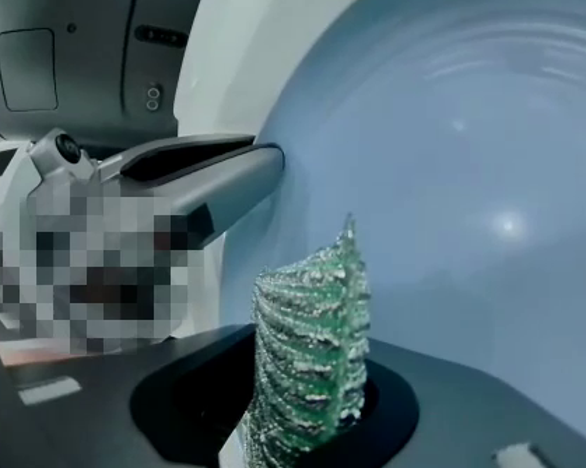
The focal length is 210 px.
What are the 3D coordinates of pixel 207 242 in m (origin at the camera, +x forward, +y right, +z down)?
(0.100, -0.042, 0.004)

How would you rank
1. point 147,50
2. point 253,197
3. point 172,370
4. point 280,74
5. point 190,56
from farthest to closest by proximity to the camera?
point 147,50
point 190,56
point 280,74
point 253,197
point 172,370

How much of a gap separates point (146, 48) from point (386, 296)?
0.46m

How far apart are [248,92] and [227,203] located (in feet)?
0.38

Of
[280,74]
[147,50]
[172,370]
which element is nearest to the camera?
[172,370]

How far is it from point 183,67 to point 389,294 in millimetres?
297

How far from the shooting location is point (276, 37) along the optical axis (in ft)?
0.37

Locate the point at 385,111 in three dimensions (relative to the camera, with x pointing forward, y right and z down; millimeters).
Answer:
(81, 41, -54)

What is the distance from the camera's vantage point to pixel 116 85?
25.4cm

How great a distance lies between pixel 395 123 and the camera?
80mm

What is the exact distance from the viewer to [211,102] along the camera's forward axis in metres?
0.17

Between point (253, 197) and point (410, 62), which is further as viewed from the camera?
point (253, 197)

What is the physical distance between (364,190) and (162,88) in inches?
16.50

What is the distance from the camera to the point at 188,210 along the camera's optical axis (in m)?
0.08

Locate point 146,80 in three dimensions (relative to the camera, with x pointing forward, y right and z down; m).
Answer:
(0.273, -0.259, -0.272)

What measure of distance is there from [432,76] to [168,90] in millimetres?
426

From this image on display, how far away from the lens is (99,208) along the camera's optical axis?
0.230ft

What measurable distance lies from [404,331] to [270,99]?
7.38 inches

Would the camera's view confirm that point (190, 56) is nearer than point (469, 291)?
No

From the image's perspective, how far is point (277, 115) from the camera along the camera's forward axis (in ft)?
0.38

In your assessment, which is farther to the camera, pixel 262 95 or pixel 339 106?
pixel 262 95

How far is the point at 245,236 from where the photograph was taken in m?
0.15

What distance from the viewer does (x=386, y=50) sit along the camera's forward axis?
0.07 meters
